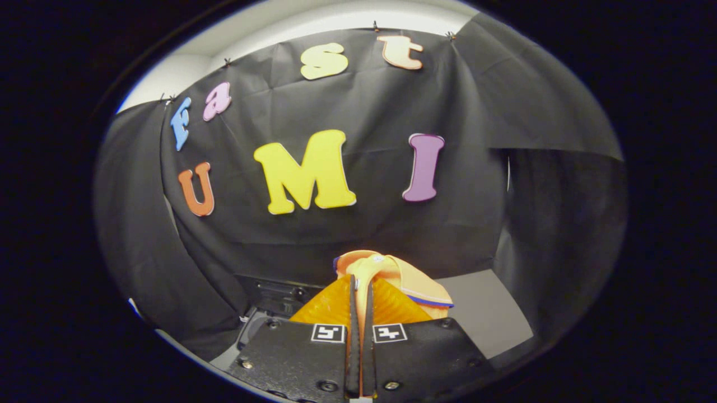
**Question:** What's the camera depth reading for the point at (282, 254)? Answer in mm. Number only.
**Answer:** 776

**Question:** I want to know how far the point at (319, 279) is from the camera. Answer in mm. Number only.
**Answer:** 834

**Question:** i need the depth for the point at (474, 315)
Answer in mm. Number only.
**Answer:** 367

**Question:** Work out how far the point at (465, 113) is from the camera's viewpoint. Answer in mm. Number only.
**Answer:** 538

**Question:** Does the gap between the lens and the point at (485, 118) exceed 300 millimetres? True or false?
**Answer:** True.

